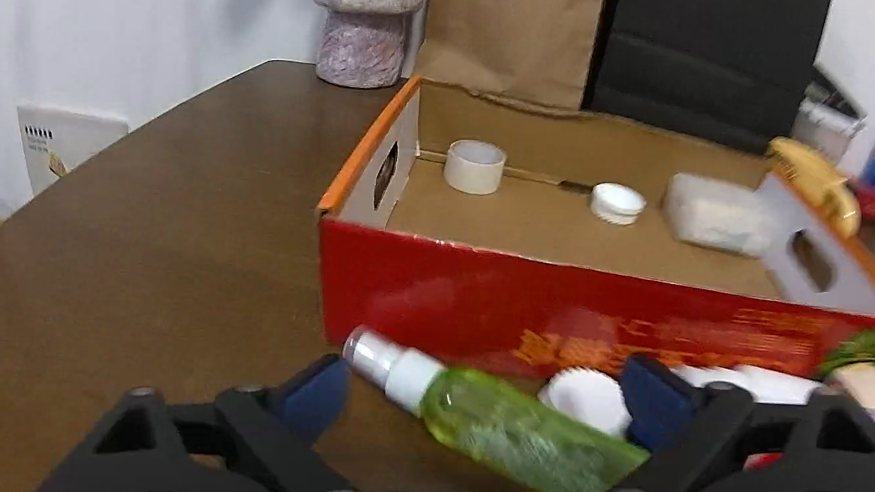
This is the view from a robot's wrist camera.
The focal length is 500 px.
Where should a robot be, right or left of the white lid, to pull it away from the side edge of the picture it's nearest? Left
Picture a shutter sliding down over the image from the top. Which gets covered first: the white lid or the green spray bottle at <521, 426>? The white lid
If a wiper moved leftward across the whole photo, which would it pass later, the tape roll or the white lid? The tape roll
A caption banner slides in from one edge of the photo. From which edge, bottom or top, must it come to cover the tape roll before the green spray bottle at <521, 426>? Top
